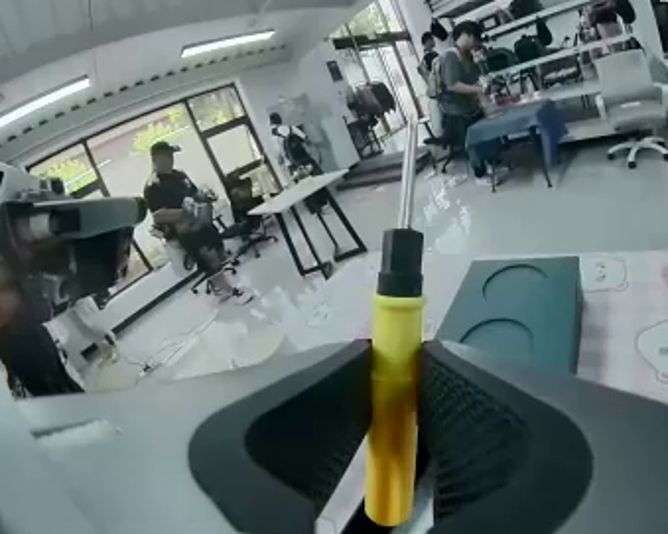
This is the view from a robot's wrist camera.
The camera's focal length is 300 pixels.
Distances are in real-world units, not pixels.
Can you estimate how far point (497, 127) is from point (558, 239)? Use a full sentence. The segment joining point (558, 239) and point (497, 127) has a length of 107.5 centimetres.
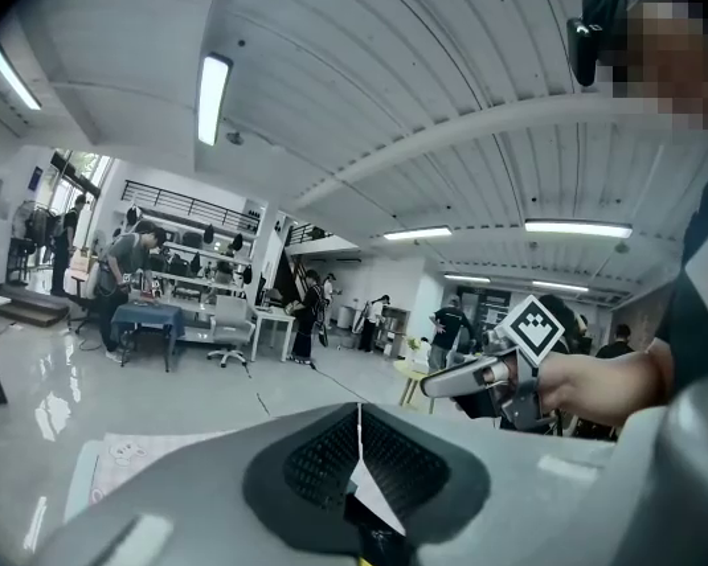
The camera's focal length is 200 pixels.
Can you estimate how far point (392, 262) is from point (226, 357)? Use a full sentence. The segment joining point (226, 357) and point (392, 262) has a length of 410.9 centimetres.
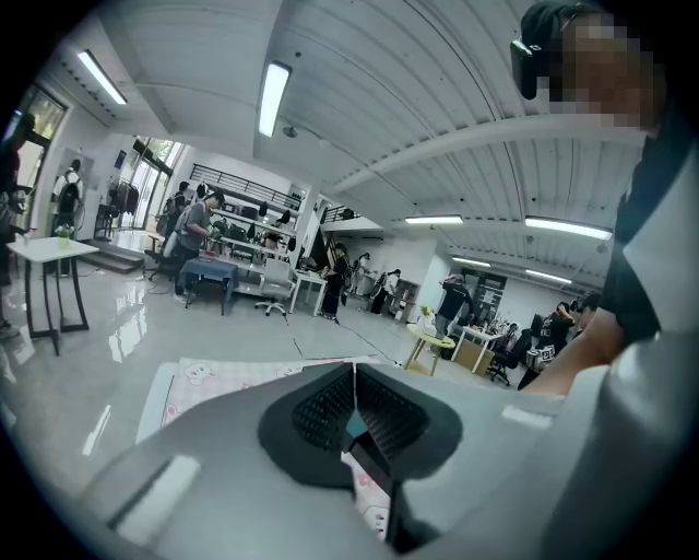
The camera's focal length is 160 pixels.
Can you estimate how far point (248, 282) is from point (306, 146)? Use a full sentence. The segment joining point (306, 146) and point (248, 282) has a length of 274.1 centimetres.
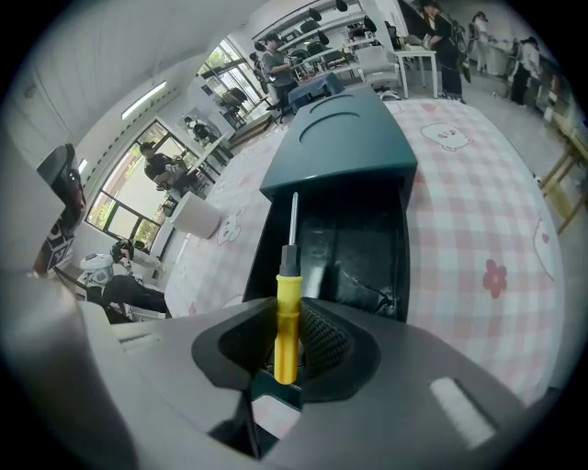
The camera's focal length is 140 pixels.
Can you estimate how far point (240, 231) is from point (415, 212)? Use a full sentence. The segment joining point (415, 212) and point (240, 231) has a length of 26.6 centimetres.
